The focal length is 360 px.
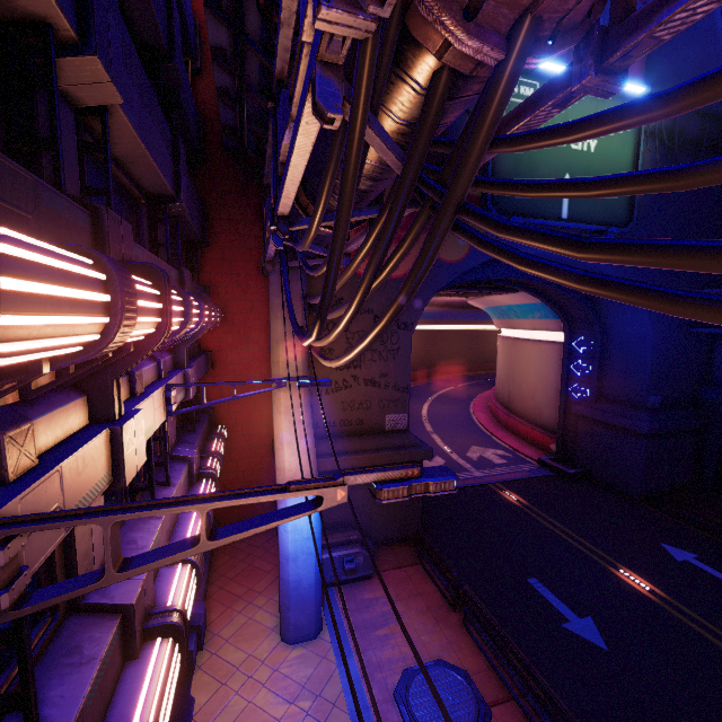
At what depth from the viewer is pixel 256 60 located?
344 inches

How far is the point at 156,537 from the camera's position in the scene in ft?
19.7

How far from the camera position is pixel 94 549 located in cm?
467

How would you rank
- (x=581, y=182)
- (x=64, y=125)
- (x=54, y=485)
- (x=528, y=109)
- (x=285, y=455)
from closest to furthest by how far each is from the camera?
(x=581, y=182)
(x=54, y=485)
(x=528, y=109)
(x=64, y=125)
(x=285, y=455)

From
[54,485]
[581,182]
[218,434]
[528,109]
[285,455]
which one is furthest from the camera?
[218,434]

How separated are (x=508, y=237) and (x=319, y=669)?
445 inches

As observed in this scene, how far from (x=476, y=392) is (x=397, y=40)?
154ft

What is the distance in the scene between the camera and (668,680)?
928 centimetres

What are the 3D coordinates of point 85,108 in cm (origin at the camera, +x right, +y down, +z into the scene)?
(-353, -323, 462)

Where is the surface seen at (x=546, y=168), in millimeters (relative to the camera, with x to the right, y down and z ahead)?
(7462, -7734, 14516)

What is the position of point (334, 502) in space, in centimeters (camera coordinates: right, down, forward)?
(-20, 108, 275)

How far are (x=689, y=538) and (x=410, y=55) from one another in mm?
21073

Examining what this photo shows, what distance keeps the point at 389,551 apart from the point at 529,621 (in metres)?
5.08

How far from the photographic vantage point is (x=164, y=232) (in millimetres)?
9008

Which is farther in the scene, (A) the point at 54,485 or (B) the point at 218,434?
(B) the point at 218,434

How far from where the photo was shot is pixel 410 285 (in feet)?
12.8

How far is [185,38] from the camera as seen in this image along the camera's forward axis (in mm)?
11391

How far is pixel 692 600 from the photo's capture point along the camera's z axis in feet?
39.3

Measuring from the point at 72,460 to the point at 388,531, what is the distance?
43.3 ft

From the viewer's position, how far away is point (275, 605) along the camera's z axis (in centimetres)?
1138

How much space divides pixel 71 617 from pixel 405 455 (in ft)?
36.3

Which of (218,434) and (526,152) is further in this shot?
(526,152)

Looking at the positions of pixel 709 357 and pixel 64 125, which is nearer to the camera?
pixel 64 125
